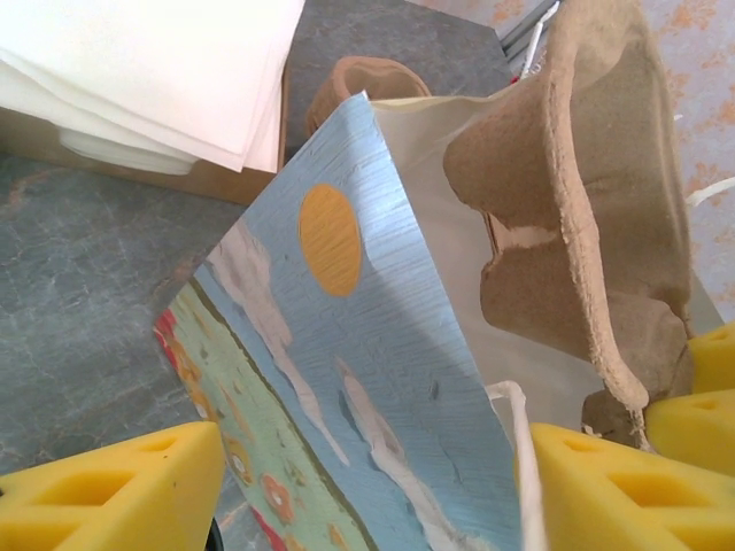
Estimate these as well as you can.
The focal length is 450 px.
Verify: pixel x=223, y=136 has smaller depth from the camera than pixel x=289, y=105.
[A] No [B] Yes
[B] Yes
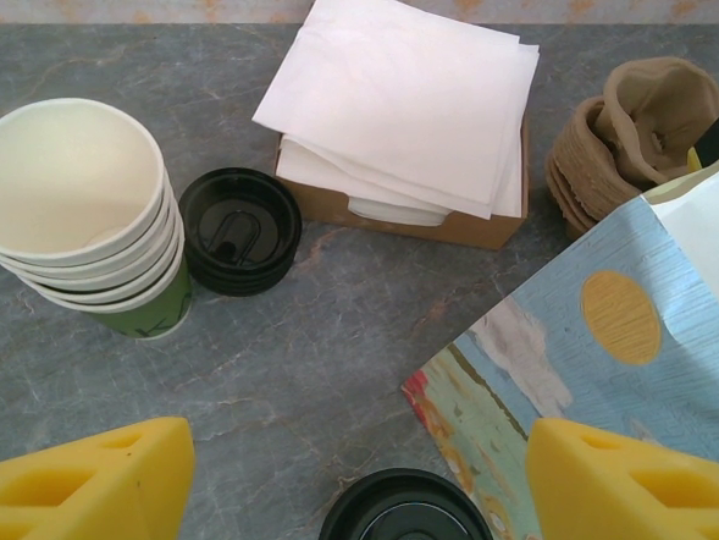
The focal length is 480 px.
Verify: pixel x=364, y=263 has smaller depth from the camera than pixel x=209, y=64.
[A] Yes [B] No
[A] Yes
